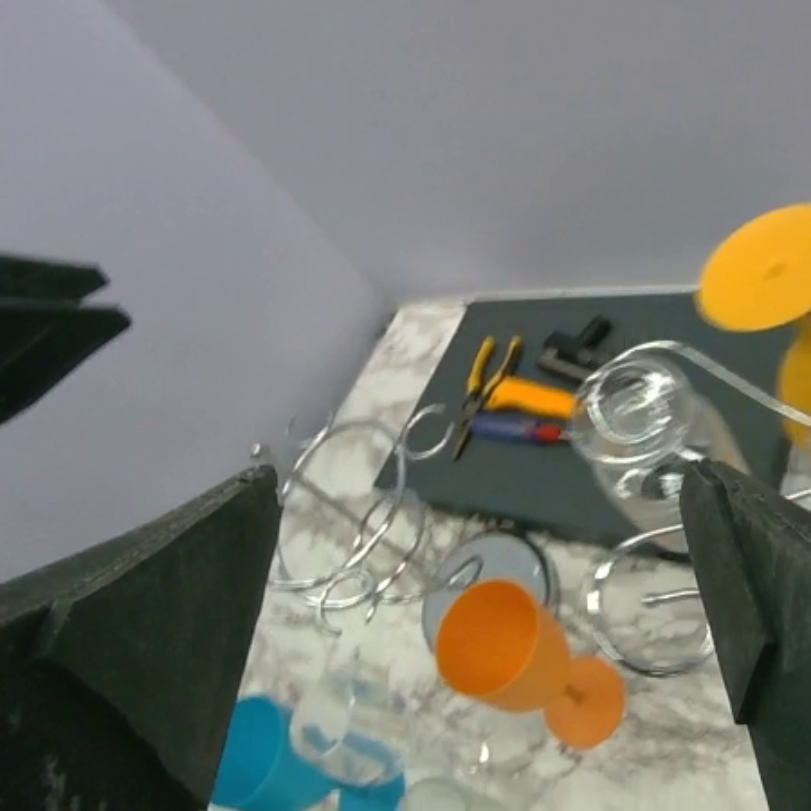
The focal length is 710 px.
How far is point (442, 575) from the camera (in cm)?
73.5
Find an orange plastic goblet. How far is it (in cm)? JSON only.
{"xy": [501, 647], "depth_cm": 54.2}
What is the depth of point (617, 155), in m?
0.716
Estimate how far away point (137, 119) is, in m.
0.845
